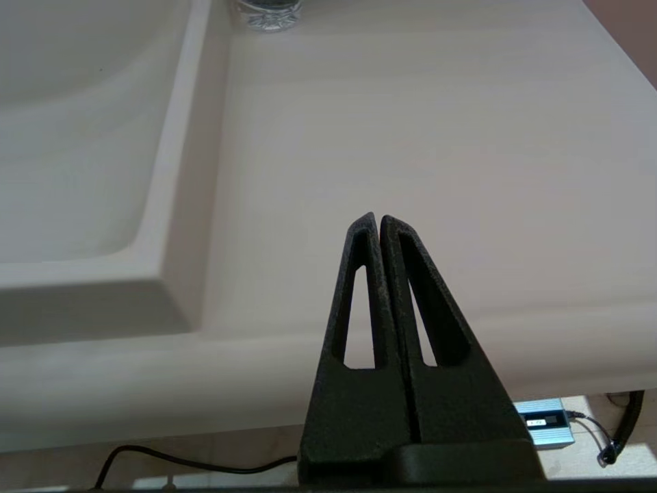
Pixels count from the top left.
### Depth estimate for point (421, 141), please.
About 333 millimetres.

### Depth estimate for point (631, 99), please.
About 352 millimetres.

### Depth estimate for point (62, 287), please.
About 205 millimetres.

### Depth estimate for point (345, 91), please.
About 372 millimetres.

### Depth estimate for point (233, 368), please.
About 233 millimetres.

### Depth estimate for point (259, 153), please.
About 331 millimetres.

